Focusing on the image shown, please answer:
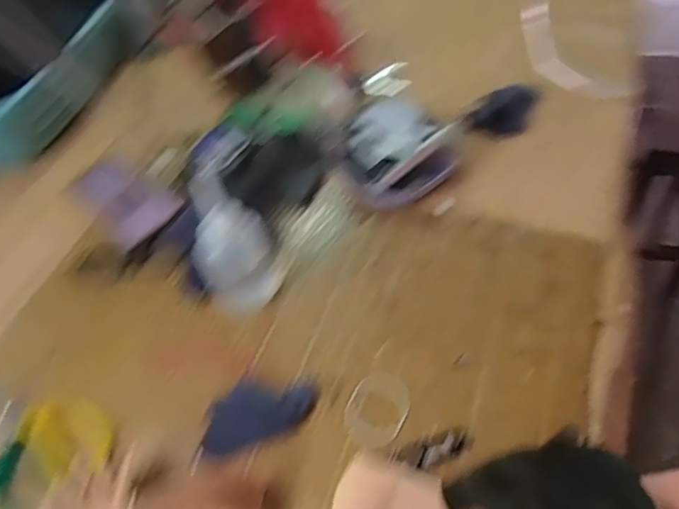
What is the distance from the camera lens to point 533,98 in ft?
2.41

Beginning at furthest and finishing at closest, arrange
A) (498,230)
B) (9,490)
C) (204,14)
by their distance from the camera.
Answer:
(204,14)
(498,230)
(9,490)

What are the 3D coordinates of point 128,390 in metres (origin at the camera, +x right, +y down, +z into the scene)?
(-0.203, 0.131, 0.534)

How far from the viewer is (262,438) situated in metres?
0.51

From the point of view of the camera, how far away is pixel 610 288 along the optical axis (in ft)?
1.82

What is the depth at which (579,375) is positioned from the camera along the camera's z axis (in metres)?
0.50

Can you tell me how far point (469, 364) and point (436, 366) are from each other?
32mm

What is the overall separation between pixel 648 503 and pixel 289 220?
0.46 metres

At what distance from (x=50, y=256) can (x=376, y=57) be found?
0.66 metres

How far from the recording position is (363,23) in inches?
39.45

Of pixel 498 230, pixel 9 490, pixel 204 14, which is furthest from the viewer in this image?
pixel 204 14

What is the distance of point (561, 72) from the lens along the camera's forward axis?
2.610 feet

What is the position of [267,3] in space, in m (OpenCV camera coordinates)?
(-0.120, -0.426, 0.926)

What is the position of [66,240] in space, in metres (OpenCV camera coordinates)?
(-0.357, -0.018, 0.729)

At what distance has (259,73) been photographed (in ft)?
2.42

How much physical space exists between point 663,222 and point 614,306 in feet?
2.96

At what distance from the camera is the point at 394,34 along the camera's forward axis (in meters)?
0.98

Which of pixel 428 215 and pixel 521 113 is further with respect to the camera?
pixel 521 113

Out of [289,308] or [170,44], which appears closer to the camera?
[289,308]

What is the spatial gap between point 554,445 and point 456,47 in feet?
2.47

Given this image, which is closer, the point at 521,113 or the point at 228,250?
the point at 228,250

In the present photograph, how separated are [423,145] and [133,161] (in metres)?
0.41

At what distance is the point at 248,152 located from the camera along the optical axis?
0.69m
